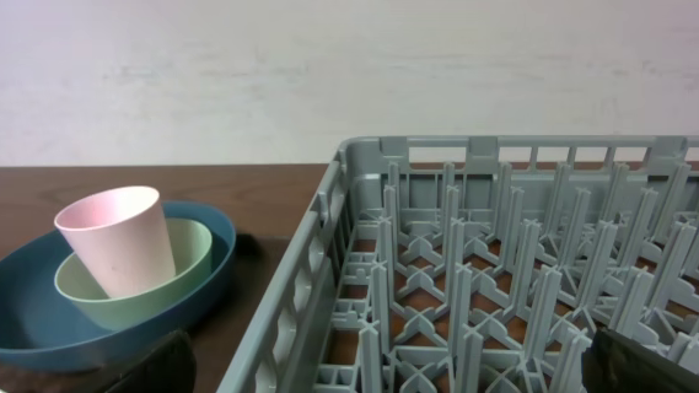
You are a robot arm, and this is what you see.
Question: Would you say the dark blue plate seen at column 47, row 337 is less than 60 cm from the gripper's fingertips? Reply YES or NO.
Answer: YES

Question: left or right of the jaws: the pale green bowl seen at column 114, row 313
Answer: left

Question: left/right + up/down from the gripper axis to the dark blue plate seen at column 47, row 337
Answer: left by 27.4 cm; down by 14.9 cm

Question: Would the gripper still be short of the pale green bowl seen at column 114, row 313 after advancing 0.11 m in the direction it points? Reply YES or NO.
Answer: YES

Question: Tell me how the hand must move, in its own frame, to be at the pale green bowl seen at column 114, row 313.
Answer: left by 19.8 cm; down by 11.3 cm; forward by 16.2 cm

